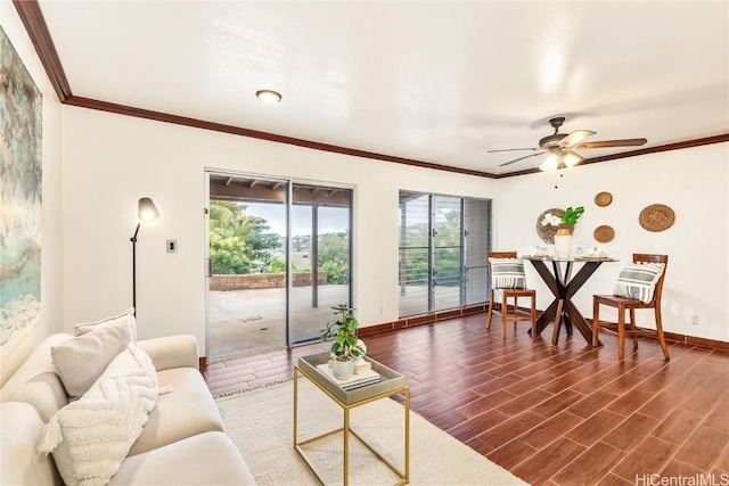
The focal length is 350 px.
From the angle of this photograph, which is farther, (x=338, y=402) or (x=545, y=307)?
(x=545, y=307)

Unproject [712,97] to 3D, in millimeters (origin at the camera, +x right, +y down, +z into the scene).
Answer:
(2857, -1197, 2855)

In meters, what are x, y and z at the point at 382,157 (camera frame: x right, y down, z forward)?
(0.24, -1.17, 4.77)

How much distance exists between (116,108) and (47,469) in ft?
9.37

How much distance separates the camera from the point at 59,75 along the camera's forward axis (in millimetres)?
2391

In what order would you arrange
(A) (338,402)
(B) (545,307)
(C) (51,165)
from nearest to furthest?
1. (A) (338,402)
2. (C) (51,165)
3. (B) (545,307)

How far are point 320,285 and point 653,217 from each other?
4303mm

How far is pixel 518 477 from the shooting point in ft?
6.24

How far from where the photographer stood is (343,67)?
235 centimetres

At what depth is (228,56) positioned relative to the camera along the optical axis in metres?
2.20

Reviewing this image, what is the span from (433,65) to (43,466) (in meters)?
2.72

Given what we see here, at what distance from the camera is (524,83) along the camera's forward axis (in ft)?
8.49

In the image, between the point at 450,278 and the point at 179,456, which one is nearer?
the point at 179,456

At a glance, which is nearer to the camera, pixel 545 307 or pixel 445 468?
pixel 445 468

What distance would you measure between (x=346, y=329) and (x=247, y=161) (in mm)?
2526

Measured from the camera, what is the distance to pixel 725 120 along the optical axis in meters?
3.39

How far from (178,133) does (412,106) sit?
223 centimetres

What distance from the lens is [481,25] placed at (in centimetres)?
189

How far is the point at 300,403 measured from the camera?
8.90ft

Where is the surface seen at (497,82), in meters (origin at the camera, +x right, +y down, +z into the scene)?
(0.98, -1.19, 2.58)

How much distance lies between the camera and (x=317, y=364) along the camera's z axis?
7.14 ft

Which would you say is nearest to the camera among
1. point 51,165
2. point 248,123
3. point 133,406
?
point 133,406

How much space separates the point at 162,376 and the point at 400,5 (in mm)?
2491
